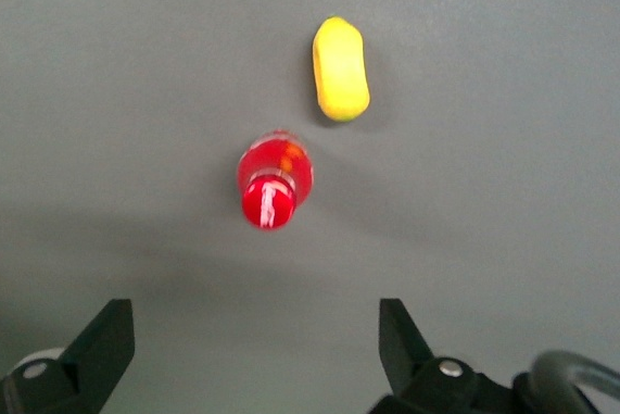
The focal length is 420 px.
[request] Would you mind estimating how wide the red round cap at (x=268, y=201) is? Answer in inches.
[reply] ~1.0 in.
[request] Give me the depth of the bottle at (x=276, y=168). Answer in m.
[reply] ~0.225 m.
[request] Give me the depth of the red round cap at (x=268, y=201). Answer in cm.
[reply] ~20.5 cm.
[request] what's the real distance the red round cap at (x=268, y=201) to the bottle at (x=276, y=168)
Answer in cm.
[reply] ~2.5 cm.
